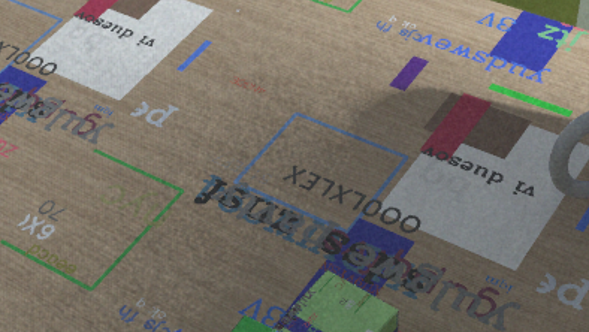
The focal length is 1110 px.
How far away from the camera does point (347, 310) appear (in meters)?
0.560

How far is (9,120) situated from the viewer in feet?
2.396

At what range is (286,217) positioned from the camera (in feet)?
2.152

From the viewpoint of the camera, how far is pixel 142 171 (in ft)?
2.263

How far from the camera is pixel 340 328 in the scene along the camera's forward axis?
0.553m

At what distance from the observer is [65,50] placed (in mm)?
777

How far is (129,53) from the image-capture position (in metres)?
0.770

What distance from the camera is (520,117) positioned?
2.303 feet
